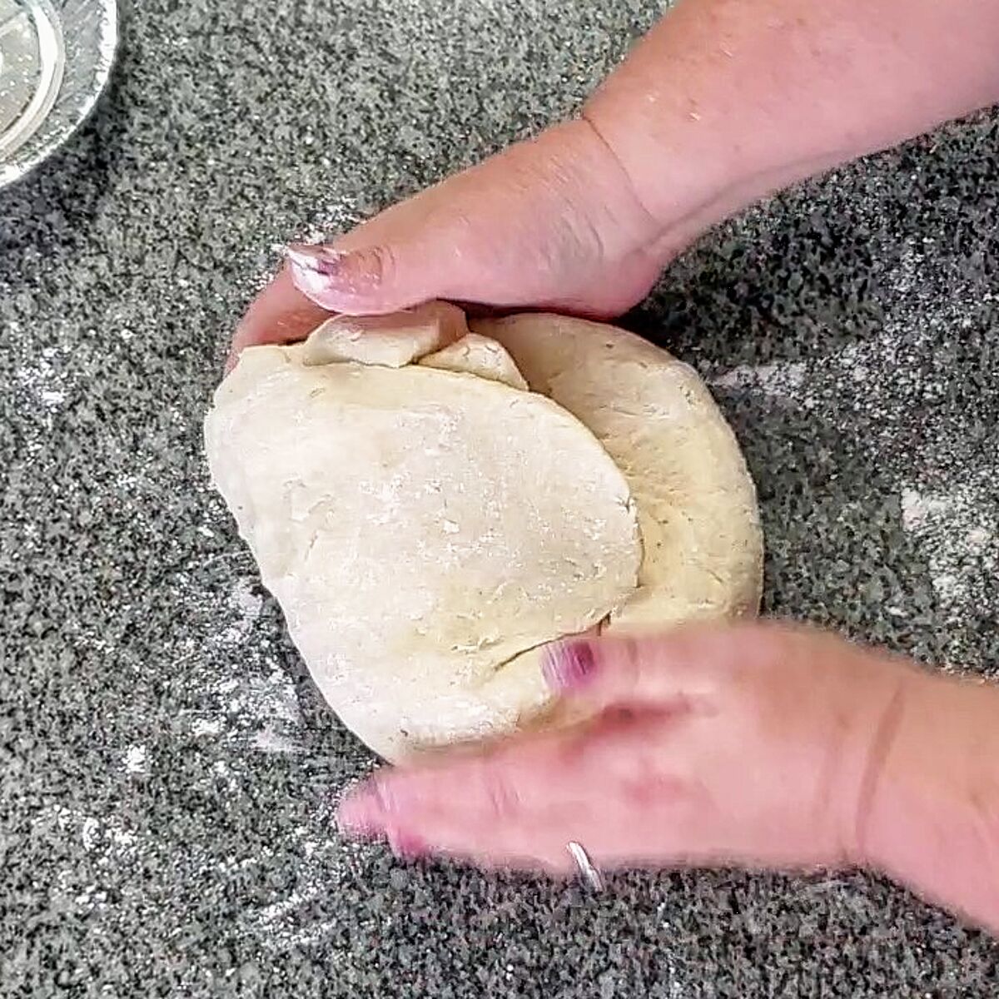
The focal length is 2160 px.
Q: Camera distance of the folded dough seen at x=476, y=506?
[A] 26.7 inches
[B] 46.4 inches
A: [A]
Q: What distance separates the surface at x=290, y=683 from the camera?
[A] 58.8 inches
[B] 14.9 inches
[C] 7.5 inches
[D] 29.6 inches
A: [D]
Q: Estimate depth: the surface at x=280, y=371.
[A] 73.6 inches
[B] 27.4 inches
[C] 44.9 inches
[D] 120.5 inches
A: [B]
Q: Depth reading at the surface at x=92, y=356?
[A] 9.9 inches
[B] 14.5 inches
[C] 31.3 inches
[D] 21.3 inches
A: [C]
